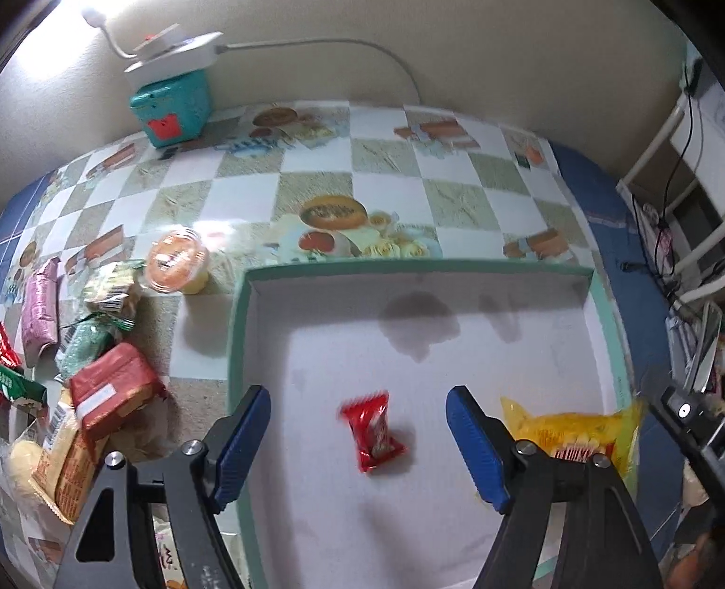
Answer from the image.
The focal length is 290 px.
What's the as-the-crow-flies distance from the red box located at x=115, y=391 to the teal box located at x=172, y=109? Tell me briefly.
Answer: ~0.280 meters
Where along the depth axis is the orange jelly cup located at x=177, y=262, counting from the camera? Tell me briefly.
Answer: It's 0.153 meters away.
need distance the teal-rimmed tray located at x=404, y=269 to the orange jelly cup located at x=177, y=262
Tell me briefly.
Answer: That's roughly 0.144 meters.
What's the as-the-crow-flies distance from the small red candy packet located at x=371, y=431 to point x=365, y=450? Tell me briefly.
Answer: About 0.012 meters, straight-line.
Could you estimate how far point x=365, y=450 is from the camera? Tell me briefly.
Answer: About 0.142 meters from the camera.
